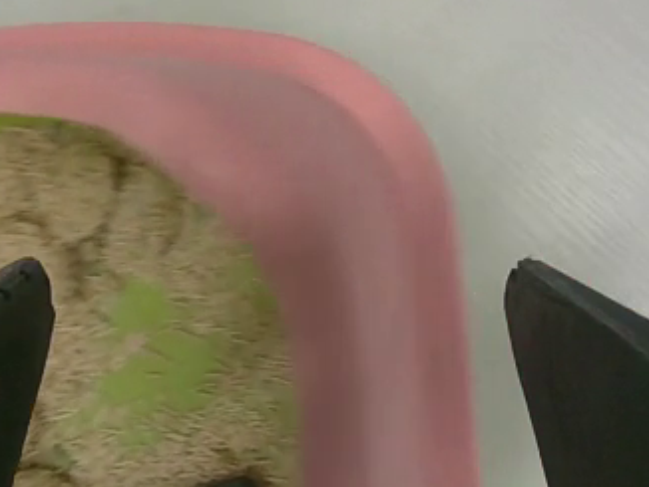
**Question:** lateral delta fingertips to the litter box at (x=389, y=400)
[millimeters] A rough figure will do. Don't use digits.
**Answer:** Right: thirty-nine millimetres.

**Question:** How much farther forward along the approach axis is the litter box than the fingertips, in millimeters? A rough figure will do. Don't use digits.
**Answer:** Forty-one millimetres.

